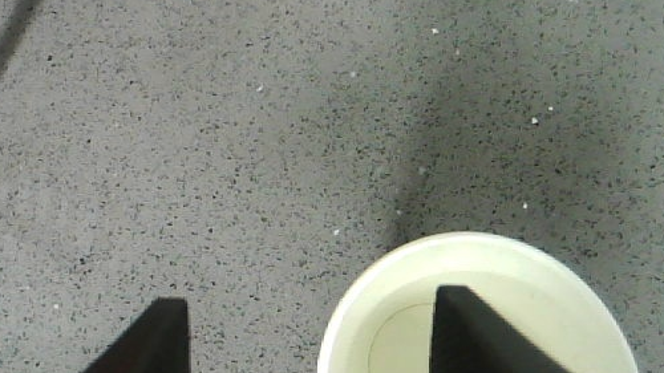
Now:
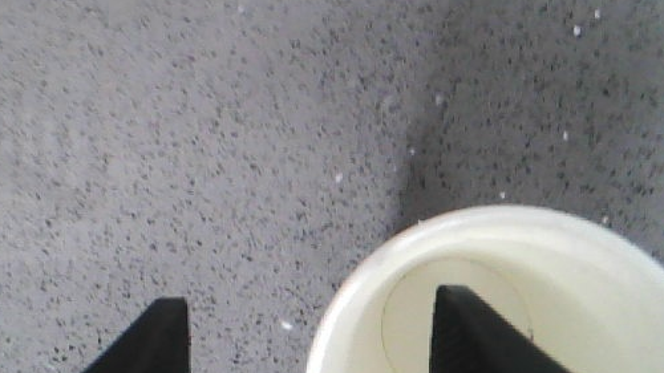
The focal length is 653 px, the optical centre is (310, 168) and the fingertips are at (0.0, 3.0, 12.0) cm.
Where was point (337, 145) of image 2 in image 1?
[336, 204]
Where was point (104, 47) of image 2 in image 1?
[142, 113]
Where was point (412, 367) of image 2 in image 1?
out of view
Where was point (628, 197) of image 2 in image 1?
[577, 259]
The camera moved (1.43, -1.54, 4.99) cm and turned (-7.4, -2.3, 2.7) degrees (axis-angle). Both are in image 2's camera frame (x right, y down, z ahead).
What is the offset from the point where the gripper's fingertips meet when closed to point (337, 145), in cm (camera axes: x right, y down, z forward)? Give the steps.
In image 1: (336, 204)
Lens distortion: small
With the camera's turn undone = (336, 204) rotated by (7.4, 2.3, -2.7) degrees = (362, 118)
Shift in y = 118 - 145 = -27 px
Pixels from centre = 118 - 168 = -50 px
Depth = (focal length * move down - pixels from centre * move ahead) / shift = (653 * (-1.54) - (-50) * 4.99) / (-27) = (-1005.62 - (-249.5)) / (-27) = -756.12 / (-27) = 28.0 cm
Right of the camera = (x - centre x) * depth / focal length = (337 - 310) * 28.0 / 653 = 1.2 cm
Down from the camera = (y - centre y) * depth / focal length = (145 - 168) * 28.0 / 653 = -1.0 cm
Offset = (right, down, depth) - fingertips = (1.2, -1.0, 28.0) - (0.0, 3.0, 12.0) = (1.2, -4.0, 16.0) cm
Is that point where the fingertips would close? no
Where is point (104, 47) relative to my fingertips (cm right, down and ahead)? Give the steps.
In image 1: (142, 113)
Lens distortion: small
With the camera's turn undone = (142, 113) rotated by (7.4, 2.3, -2.7) degrees = (162, 35)
Shift in x = 162 - 104 = 58 px
Pixels from centre = 162 - 310 = -148 px
Depth = (focal length * move right - pixels from centre * move ahead) / shift = (653 * 1.43 - (-148) * 4.99) / 58 = (933.79 - (-738.52)) / 58 = 1672.31 / 58 = 28.8 cm
Right of the camera = (x - centre x) * depth / focal length = (104 - 310) * 28.8 / 653 = -9.1 cm
Down from the camera = (y - centre y) * depth / focal length = (47 - 168) * 28.8 / 653 = -5.3 cm
Offset = (right, down, depth) - fingertips = (-9.1, -5.3, 28.8) - (0.0, 3.0, 12.0) = (-9.1, -8.3, 16.8) cm
Is that point where the fingertips would close? no
